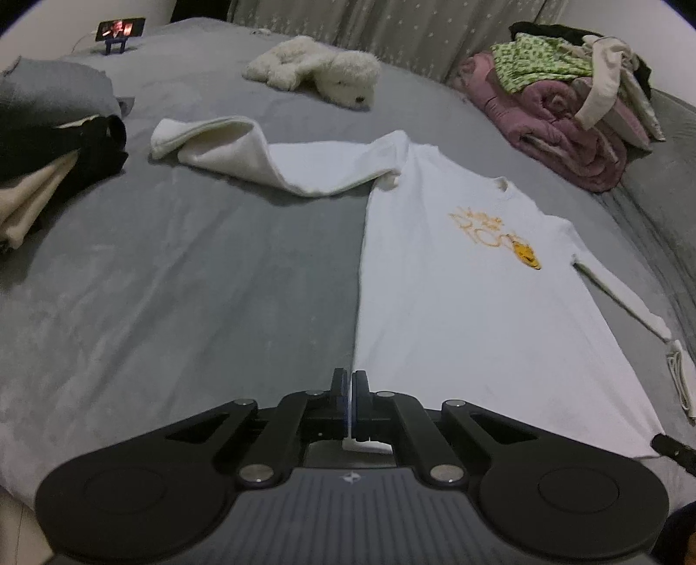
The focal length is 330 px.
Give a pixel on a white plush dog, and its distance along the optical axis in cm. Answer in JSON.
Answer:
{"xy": [322, 75], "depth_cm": 50.1}

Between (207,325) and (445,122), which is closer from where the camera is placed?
(207,325)

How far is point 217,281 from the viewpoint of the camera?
8.26 inches

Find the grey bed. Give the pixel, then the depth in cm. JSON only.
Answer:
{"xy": [195, 270], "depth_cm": 20.9}

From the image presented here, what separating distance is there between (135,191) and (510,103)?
1.170 meters

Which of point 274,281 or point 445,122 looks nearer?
point 274,281

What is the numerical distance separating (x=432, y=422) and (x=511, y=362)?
0.201 metres

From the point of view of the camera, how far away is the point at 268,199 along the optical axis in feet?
0.925

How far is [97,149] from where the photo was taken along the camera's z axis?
0.207 meters

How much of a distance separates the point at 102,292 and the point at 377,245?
22.6 cm

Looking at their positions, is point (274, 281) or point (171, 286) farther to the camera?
point (274, 281)

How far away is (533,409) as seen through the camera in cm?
22.7

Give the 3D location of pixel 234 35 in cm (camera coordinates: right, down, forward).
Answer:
(-45.9, -104.2, 89.0)

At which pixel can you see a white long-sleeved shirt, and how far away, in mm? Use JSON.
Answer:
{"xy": [457, 296], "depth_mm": 278}

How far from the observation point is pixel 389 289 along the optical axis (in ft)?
0.831

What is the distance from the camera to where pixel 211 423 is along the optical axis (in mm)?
82

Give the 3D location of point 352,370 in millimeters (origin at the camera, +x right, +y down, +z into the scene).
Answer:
(1, 45, 201)

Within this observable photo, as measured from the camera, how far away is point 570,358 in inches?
11.16

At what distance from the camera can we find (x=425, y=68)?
6.543 ft

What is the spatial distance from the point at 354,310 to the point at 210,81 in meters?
0.543

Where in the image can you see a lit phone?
(119, 31)
